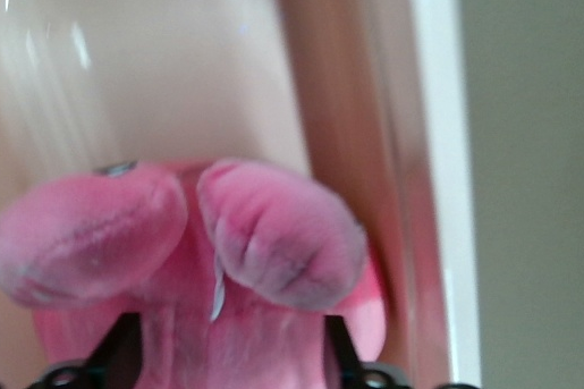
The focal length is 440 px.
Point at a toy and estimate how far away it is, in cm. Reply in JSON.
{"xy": [233, 253], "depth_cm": 15.6}
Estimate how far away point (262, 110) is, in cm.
26.9
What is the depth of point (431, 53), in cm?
26.0
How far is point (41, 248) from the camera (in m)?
0.141
